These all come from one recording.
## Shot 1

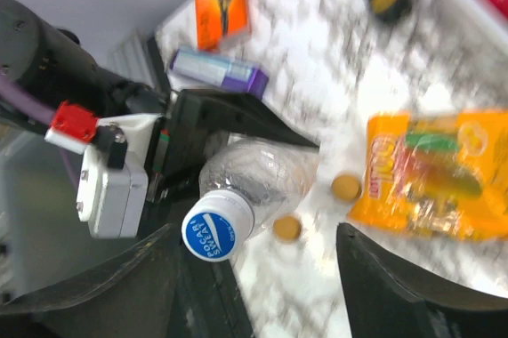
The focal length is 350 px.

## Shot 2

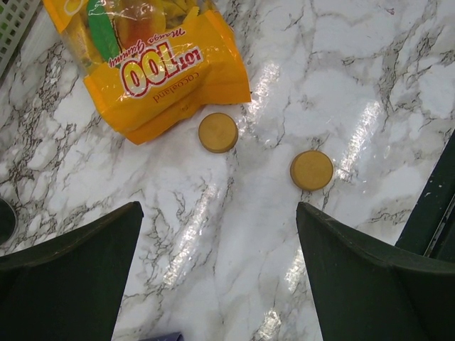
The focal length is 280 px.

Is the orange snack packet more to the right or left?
left
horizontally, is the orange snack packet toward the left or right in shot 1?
right
